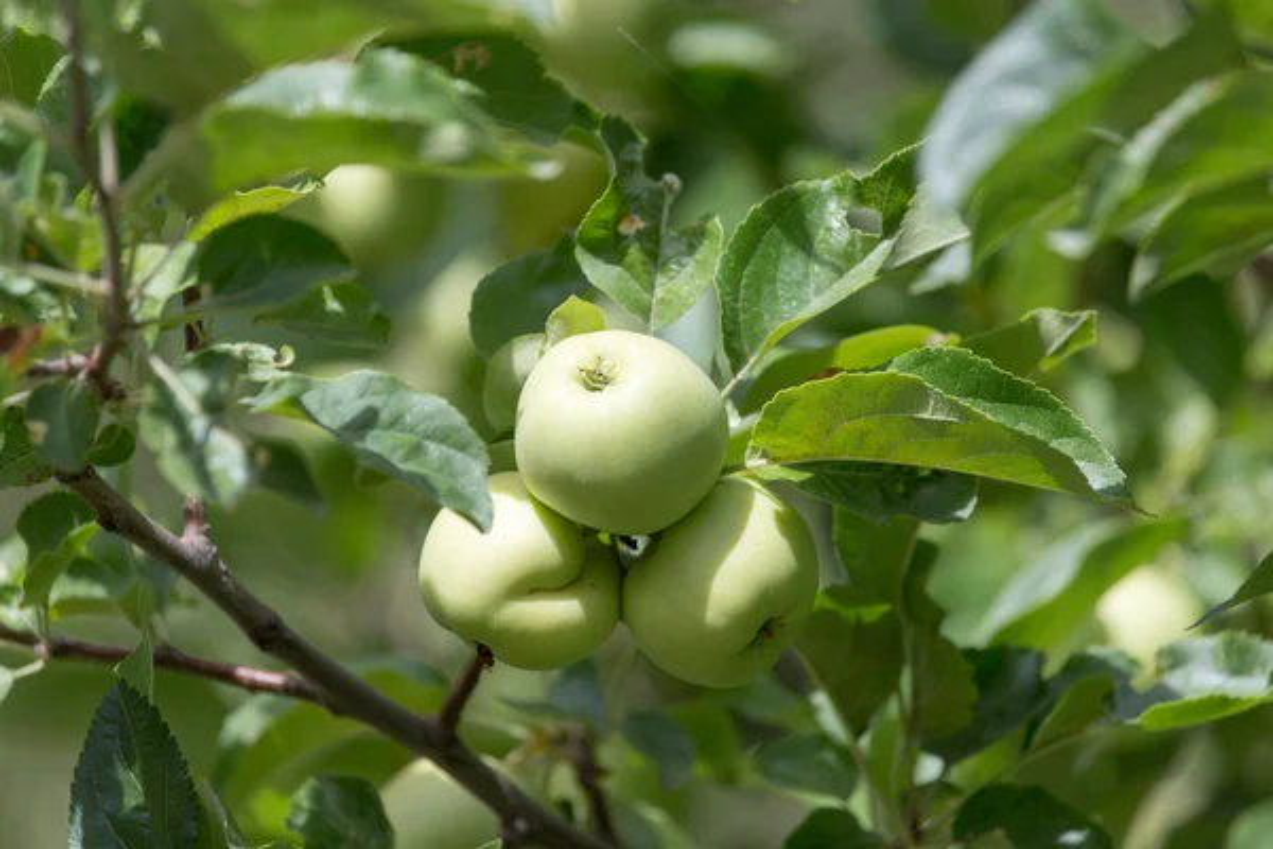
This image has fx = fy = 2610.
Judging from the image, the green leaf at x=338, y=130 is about 10.0 cm long.
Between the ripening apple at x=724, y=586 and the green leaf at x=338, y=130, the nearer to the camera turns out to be the green leaf.
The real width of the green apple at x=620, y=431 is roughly 5.8 cm.
